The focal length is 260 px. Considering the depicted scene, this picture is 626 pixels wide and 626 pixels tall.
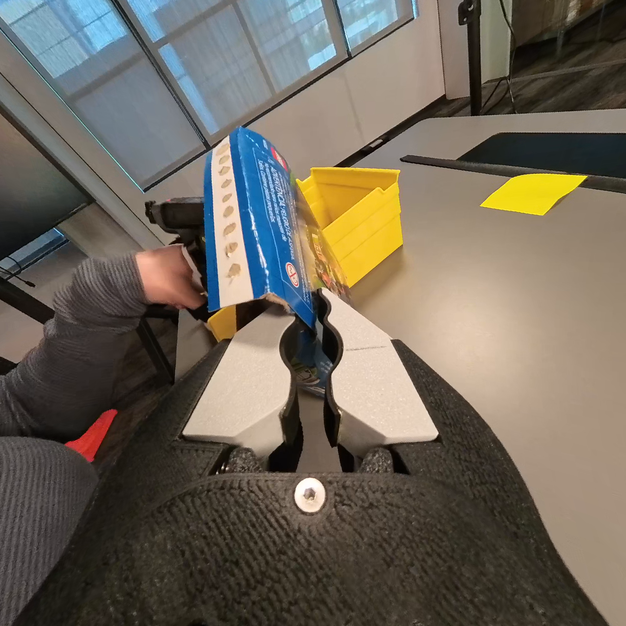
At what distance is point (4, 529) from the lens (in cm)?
19.0

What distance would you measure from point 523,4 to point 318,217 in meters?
3.71

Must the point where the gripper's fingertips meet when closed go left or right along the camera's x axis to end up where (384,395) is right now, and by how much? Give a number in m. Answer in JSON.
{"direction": "right", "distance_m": 0.021}

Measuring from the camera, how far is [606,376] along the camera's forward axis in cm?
18.6

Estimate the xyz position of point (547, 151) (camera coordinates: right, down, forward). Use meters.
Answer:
(0.339, -0.233, 0.379)

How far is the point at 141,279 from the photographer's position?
0.918ft

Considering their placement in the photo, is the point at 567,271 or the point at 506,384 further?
the point at 567,271

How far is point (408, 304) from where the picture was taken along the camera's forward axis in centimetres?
30.5

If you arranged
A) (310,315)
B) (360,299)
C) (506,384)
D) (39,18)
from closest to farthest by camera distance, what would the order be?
1. (310,315)
2. (506,384)
3. (360,299)
4. (39,18)

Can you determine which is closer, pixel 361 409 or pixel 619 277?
pixel 361 409

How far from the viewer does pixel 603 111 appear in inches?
15.15

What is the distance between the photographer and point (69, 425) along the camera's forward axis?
1.043 feet

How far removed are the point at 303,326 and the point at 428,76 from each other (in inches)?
146.54

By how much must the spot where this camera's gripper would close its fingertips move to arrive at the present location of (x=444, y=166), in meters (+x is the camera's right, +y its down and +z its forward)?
(0.240, -0.252, 0.324)

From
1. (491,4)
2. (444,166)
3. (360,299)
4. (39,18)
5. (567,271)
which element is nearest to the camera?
(567,271)

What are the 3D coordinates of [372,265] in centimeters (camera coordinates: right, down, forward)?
(8.3, -6.6, 36.7)

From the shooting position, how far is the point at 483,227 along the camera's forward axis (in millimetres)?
335

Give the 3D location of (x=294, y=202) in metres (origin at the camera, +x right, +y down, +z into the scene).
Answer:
(-0.011, -0.064, 0.153)

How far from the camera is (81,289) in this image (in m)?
0.26

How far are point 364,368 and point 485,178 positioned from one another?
18.16 inches

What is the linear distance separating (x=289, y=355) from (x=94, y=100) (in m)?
3.01

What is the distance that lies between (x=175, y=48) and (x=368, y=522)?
3.07m

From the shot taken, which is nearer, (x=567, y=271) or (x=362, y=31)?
(x=567, y=271)

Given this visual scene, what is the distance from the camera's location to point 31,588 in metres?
0.18

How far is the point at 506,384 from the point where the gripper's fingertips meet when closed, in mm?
179

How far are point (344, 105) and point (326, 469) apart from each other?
316.9 centimetres

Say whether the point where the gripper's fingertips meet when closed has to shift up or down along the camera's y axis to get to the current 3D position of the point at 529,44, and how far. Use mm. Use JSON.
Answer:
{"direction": "up", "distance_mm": 2772}
